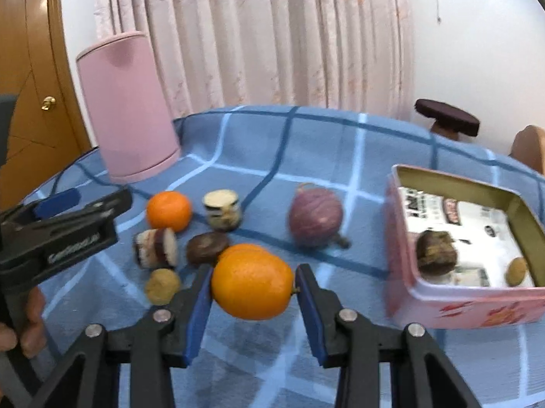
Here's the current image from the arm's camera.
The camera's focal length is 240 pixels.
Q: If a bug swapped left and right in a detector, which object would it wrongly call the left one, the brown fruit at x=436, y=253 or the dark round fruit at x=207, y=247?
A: The brown fruit.
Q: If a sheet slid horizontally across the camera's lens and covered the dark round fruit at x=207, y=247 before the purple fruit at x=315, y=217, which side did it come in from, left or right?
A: Left.
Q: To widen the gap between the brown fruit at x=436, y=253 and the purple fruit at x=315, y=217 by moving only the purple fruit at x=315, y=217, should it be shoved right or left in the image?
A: Left.
